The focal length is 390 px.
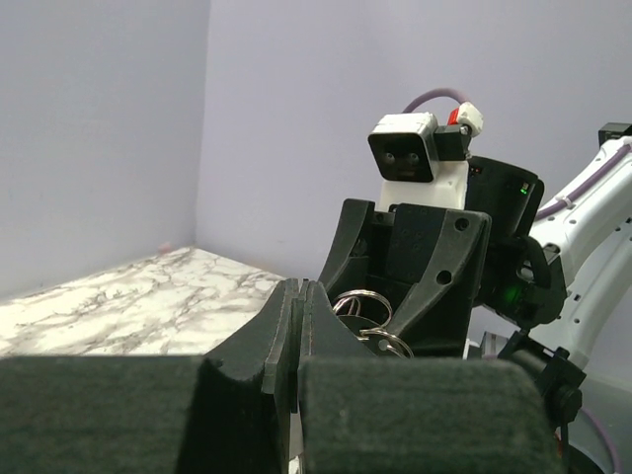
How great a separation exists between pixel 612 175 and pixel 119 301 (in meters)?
0.734

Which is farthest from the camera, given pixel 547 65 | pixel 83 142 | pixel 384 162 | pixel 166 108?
pixel 166 108

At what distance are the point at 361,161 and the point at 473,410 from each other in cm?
80.5

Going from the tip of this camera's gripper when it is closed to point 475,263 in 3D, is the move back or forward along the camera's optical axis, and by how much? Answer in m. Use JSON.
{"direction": "forward", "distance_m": 0.067}

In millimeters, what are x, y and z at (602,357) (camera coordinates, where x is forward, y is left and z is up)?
(694, -515, -211)

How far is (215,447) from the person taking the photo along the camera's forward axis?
0.155 ft

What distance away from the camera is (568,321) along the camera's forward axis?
430mm

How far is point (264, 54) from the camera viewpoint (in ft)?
2.786

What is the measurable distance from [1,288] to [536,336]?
798 millimetres

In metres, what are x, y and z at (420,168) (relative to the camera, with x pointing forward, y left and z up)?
(0.252, -0.066, 0.048)

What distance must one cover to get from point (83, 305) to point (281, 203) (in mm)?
451

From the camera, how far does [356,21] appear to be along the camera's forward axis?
2.477 ft

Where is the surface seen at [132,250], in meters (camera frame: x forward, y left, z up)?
(0.858, 0.416, -0.019)

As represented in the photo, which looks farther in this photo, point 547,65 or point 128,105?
point 128,105

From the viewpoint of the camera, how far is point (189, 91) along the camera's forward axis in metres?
0.880

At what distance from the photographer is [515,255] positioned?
30.9 centimetres

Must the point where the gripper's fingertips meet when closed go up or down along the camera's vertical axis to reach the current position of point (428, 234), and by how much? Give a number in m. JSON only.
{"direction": "up", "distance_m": 0.023}

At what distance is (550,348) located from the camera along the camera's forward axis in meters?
0.433

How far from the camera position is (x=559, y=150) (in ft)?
2.180

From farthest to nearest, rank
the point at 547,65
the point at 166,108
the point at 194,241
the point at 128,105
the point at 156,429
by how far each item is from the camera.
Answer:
the point at 194,241 → the point at 166,108 → the point at 128,105 → the point at 547,65 → the point at 156,429

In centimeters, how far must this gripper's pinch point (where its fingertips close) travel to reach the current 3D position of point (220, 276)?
74.5

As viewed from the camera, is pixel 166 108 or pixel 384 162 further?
pixel 166 108

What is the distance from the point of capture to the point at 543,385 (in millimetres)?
419

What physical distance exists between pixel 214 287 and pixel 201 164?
1.153 ft

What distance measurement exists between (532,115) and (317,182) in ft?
1.418

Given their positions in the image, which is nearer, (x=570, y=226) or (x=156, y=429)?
(x=156, y=429)

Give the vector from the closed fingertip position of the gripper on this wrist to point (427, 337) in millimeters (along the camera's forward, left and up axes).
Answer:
(65, -66, -34)
